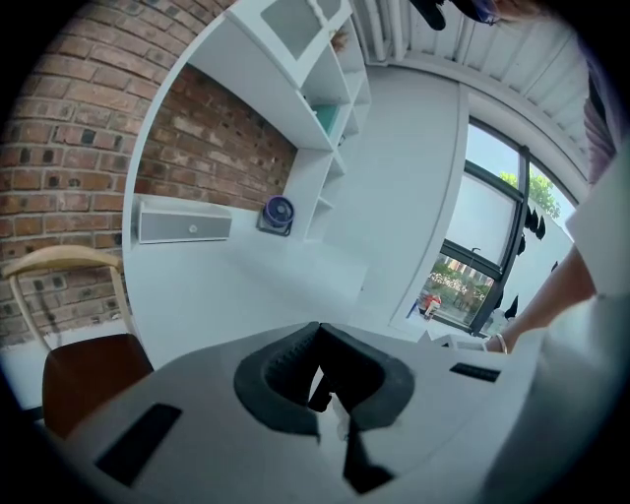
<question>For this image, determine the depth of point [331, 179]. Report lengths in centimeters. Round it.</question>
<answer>Somewhere near 94 cm.</answer>
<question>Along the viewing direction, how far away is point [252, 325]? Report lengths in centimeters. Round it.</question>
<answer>It's roughly 16 cm from the lens.</answer>
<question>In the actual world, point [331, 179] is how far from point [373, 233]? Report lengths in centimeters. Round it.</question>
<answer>That's roughly 47 cm.</answer>
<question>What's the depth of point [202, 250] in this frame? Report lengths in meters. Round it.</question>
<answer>Close to 0.29 m.</answer>
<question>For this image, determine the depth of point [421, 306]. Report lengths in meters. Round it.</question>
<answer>Depth: 1.15 m.</answer>
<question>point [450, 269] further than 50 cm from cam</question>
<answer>yep</answer>
